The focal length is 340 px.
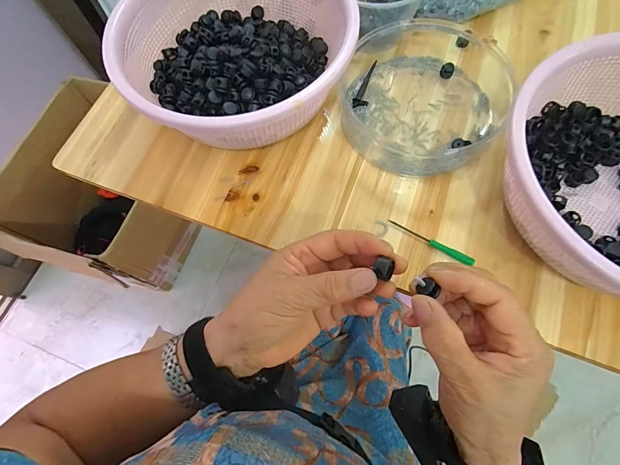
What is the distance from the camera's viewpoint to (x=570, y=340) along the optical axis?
0.336 m

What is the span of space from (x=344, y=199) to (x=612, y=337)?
305 millimetres

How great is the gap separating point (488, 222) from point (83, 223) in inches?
50.98

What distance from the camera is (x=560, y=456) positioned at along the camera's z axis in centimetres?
98.1

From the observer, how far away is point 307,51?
17.38 inches

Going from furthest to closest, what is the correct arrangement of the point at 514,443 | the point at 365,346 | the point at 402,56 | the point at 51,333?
the point at 51,333
the point at 365,346
the point at 402,56
the point at 514,443

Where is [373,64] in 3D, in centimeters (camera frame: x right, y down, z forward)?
(8.8, -23.2, 46.5)

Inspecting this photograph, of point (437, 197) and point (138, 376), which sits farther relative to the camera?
point (437, 197)

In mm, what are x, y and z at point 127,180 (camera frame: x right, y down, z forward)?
(-233, -66, 430)

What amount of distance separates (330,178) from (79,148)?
0.339 m

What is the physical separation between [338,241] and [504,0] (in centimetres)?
50.0

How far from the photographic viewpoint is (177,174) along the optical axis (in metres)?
0.429

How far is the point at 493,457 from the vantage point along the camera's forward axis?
0.210m

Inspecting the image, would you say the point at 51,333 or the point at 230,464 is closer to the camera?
the point at 230,464

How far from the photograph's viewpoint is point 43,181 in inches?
39.94

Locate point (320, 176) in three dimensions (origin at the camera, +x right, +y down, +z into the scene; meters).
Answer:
(0.013, -0.069, 0.416)

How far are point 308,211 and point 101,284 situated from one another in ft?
3.625

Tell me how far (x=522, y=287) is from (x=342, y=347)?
33.7 cm

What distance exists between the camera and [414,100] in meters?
0.446

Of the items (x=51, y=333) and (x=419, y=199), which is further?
(x=51, y=333)

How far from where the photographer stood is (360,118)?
1.438 ft

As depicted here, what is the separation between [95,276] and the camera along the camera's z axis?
3.917 ft

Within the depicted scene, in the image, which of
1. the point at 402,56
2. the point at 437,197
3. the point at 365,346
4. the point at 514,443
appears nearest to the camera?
the point at 514,443
